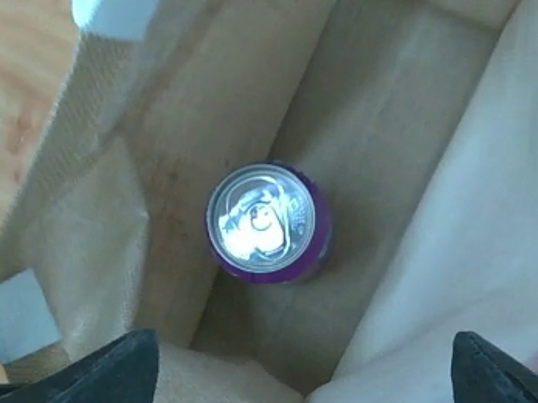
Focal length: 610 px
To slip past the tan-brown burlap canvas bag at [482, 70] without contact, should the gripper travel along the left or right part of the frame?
Left.
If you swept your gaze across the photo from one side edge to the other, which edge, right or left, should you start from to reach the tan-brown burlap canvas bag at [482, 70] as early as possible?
Right.
